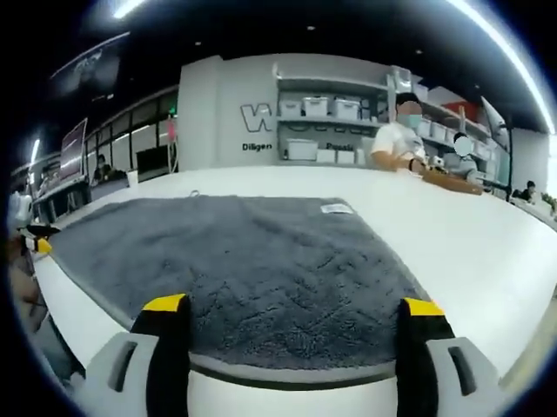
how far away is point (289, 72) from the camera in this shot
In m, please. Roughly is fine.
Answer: 2.3
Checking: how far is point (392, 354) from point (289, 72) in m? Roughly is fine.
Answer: 3.2
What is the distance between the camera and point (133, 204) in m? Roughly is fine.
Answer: 0.3
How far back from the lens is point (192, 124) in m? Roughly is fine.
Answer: 2.4
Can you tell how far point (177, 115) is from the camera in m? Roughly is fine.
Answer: 2.3
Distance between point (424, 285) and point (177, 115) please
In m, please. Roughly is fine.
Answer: 3.4
